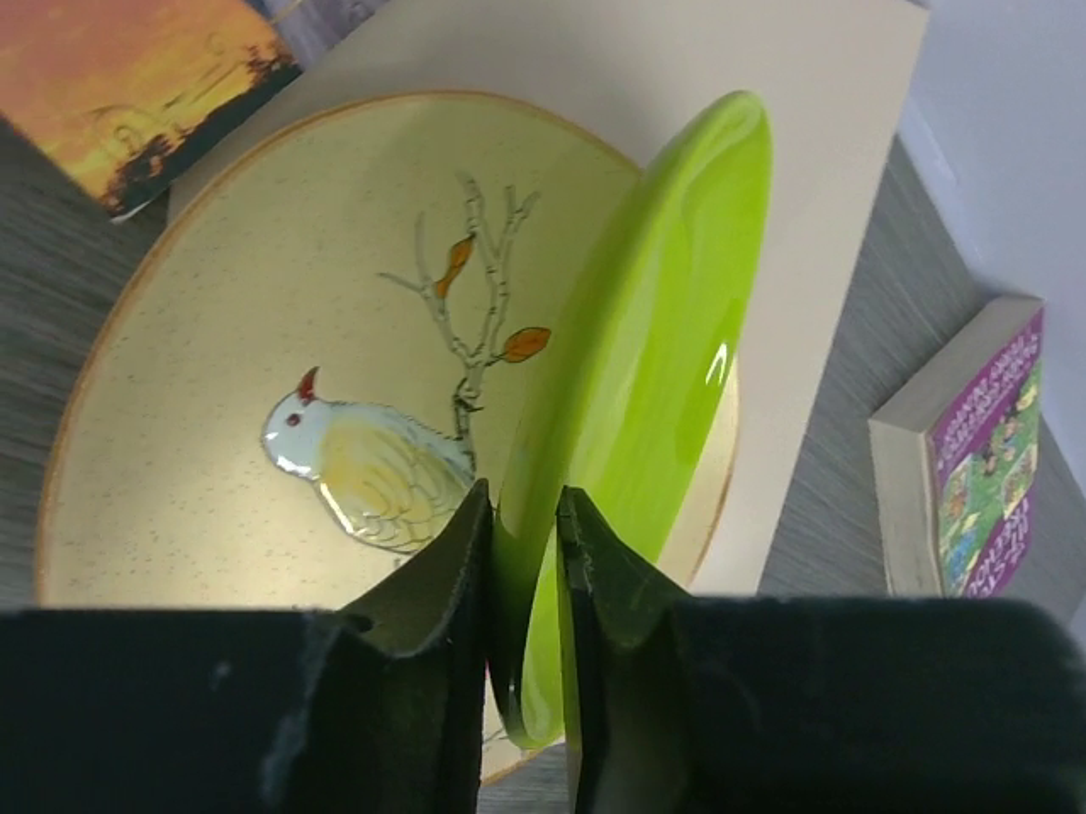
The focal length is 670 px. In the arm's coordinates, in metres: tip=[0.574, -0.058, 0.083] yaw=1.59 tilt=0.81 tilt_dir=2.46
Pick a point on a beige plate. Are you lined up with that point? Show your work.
Beige plate: pixel (221, 441)
Where the gripper would land if lowered vertically: (431, 434)
Gap right in the picture ≈ -0.055 m
Gap up in the picture ≈ 0.010 m
Picture right, in the arm's axes = (cos(yaw), sin(yaw)) = (cos(1.59), sin(1.59)) = (-0.019, 1.000)
Picture up, in the arm's axes = (-sin(yaw), cos(yaw)) = (-1.000, -0.019)
Move = gap right × picture right + gap up × picture up = -0.055 × (-0.019, 1.000) + 0.010 × (-1.000, -0.019) = (-0.009, -0.055) m
Goal = tip + move = (0.574, -0.058) + (-0.009, -0.055) = (0.565, -0.113) m
Length of the move = √((-0.009)² + (-0.055)²) = 0.056 m
Lined up (within 0.02 m)? 0.056 ≥ 0.02, so no
